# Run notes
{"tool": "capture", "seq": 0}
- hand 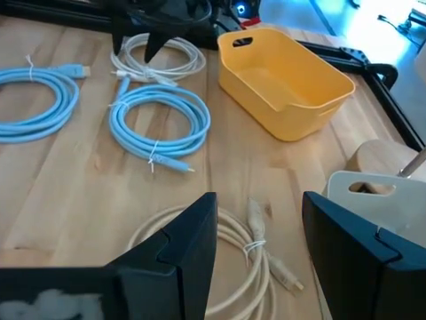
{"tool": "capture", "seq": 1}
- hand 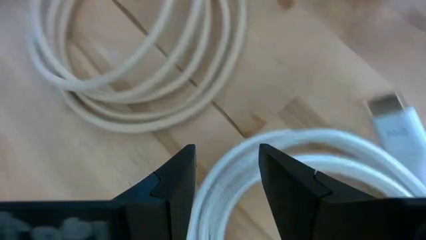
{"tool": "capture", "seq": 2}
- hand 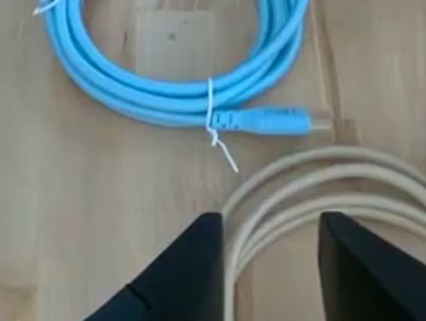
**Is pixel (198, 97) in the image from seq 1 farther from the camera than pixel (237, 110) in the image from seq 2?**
no

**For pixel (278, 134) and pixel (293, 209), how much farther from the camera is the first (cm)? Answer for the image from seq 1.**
5.9

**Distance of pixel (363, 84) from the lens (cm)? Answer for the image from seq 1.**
13.3

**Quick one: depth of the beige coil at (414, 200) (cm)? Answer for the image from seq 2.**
27.4

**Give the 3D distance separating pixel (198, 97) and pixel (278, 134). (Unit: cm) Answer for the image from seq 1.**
5.8

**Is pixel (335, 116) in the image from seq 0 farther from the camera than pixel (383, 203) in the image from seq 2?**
yes

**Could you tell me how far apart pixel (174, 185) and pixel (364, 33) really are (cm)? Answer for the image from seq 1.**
14.8

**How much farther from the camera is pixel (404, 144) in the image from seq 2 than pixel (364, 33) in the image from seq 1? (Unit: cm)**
14.5

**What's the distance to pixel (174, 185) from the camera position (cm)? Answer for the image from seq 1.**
6.7

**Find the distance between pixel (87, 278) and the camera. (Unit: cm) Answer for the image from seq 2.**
26.0

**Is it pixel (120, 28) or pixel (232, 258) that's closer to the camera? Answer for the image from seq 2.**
pixel (232, 258)

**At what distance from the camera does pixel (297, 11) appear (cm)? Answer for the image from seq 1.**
14.2

